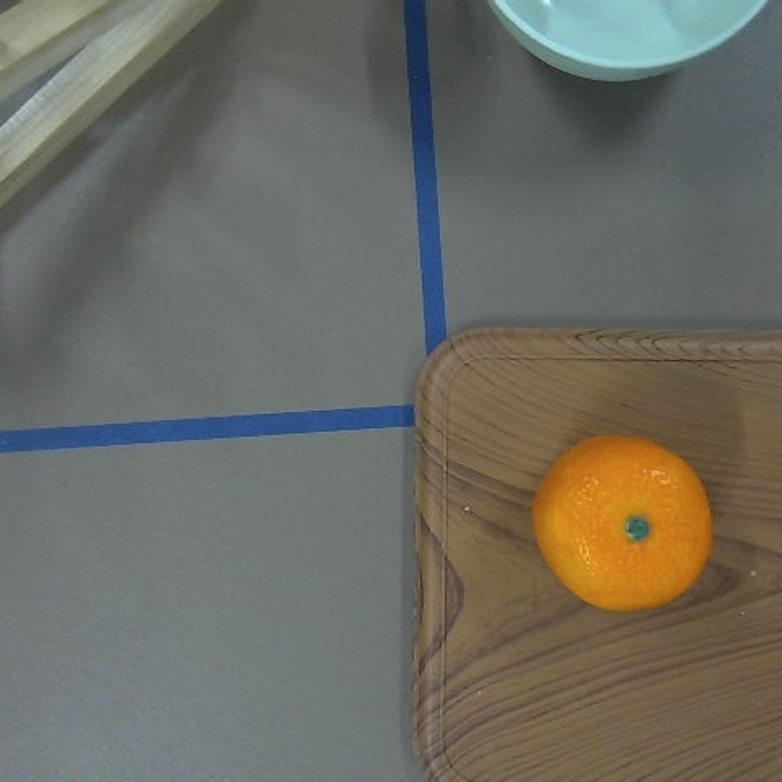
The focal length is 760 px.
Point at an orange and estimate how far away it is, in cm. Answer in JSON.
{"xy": [621, 512], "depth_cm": 29.1}
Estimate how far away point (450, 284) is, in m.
0.352
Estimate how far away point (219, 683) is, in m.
0.346
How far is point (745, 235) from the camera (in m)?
0.353
